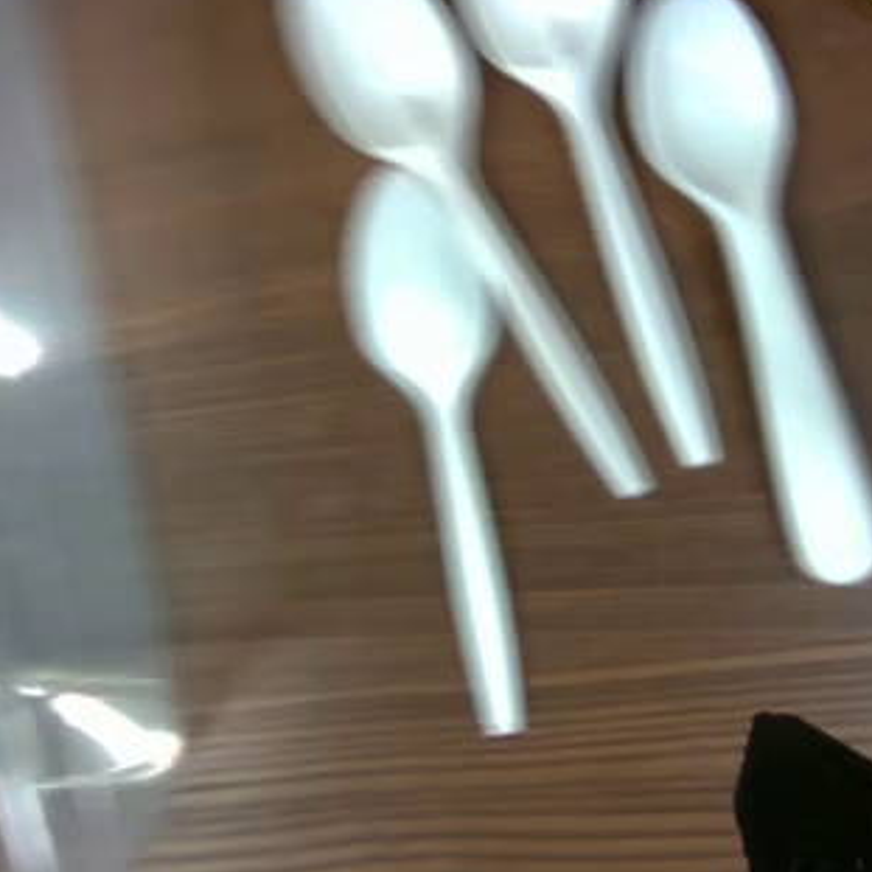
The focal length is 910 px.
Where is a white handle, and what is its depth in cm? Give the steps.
Location: (646, 295)
Opposite edges: (585, 114), (701, 462)
Size in the image = sqrt((701 - 585)^2 + (462 - 114)^2) = 367 px
True size: about 9.8 cm
Distance = focal length * true size / size in the image = 910 * 9.8 / 367 = 24.3 cm
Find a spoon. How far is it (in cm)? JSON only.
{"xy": [707, 99], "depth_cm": 22.6}
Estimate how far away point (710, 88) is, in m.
0.226
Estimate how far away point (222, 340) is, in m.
0.266
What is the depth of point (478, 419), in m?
0.258
